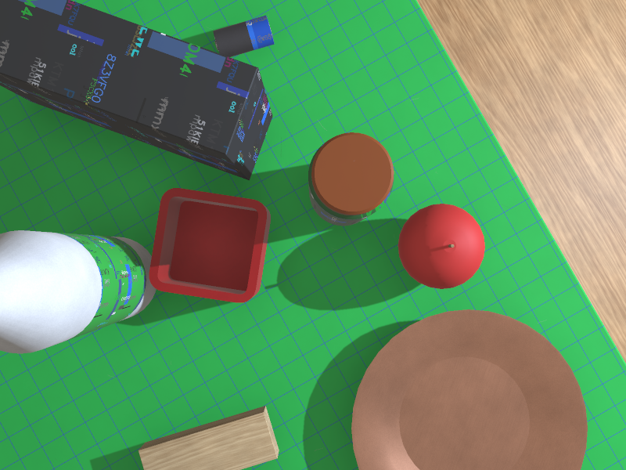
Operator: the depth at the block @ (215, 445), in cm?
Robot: about 53.9 centimetres
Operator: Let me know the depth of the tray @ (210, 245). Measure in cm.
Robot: about 56.4 centimetres
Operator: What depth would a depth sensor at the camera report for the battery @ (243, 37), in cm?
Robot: about 54.6 centimetres
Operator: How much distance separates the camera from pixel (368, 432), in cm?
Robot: about 54.6 centimetres
